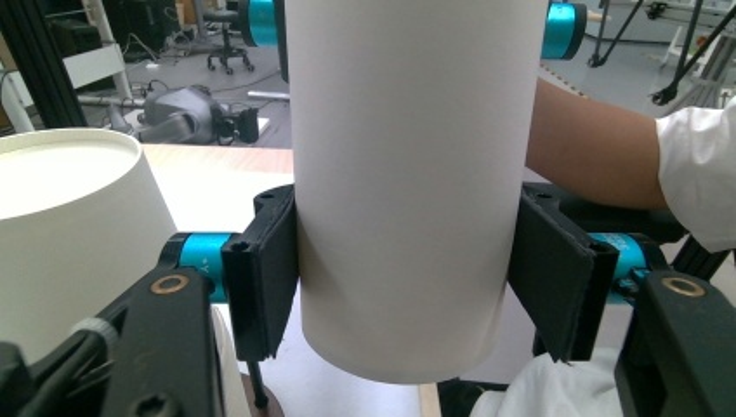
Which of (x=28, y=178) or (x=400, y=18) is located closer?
(x=400, y=18)

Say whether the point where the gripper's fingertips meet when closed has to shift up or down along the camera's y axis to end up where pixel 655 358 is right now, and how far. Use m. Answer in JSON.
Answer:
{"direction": "down", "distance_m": 0.017}

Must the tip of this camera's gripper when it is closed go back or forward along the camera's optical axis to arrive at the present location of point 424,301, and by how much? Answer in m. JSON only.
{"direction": "back", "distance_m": 0.028}

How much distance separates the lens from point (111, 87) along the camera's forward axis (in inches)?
101.53

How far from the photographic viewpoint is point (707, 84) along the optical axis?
1.61 meters

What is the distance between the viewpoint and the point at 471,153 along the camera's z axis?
0.08m

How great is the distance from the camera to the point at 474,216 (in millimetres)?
81

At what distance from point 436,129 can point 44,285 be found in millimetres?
101

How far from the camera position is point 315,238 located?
9.0 cm

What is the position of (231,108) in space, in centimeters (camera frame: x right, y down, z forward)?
(-74.1, -54.3, 204.2)

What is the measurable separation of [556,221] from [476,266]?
20 millimetres

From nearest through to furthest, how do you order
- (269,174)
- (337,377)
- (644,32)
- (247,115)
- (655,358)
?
(655,358)
(337,377)
(269,174)
(247,115)
(644,32)

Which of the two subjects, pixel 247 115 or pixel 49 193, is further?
pixel 247 115

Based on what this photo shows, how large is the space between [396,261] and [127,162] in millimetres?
85

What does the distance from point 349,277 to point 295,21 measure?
56mm

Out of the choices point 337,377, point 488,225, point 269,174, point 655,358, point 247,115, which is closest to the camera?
point 655,358

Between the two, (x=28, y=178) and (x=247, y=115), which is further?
(x=247, y=115)

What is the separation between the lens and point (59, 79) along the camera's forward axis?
1115 millimetres

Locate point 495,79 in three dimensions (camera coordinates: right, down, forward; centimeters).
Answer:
(2.5, -2.5, 7.3)

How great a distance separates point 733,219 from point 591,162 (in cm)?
11.4

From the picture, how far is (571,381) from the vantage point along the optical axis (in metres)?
0.30

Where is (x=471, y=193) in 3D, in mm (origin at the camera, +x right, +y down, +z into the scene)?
(22, -3, 79)

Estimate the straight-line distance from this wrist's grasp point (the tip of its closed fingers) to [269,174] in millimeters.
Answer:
433

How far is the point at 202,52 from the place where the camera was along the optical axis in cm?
351.4

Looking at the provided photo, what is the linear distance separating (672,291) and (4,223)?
136 mm

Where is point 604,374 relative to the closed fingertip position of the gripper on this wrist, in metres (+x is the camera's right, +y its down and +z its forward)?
(0.179, 0.125, 0.185)

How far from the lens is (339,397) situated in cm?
25.9
